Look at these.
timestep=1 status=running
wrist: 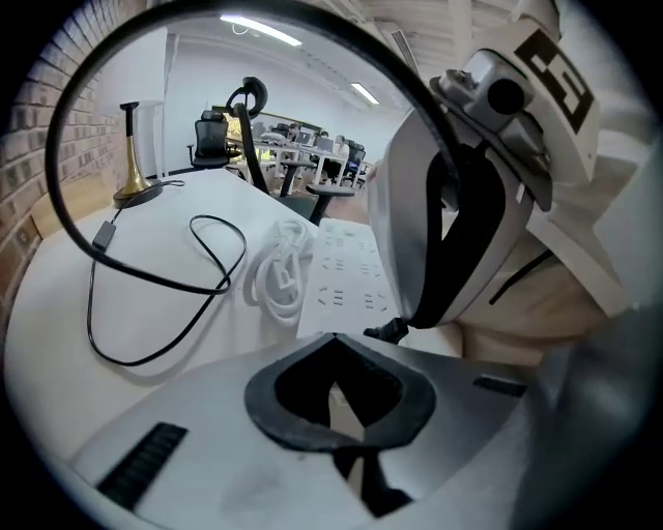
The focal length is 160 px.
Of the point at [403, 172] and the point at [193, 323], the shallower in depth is the point at [403, 172].
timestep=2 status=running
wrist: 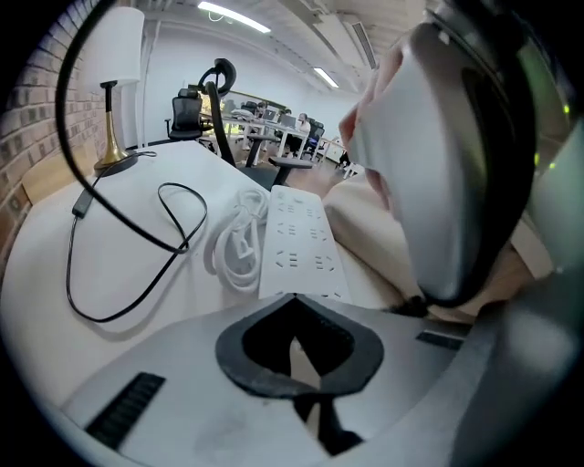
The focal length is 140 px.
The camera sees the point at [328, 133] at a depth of 361.6 centimeters.
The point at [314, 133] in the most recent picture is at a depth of 329.1 centimeters.
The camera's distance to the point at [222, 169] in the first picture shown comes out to 44.7 centimeters.
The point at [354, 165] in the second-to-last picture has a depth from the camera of 351.3 centimeters.
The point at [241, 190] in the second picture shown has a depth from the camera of 25.1 centimeters.
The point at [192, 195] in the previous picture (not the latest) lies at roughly 26.0 centimeters from the camera.
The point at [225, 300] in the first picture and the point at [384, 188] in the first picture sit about 16.3 centimeters from each other.
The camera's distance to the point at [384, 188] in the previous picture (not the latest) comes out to 7.4 centimeters.
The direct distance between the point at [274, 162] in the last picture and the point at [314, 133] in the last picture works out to 357.2 centimeters.
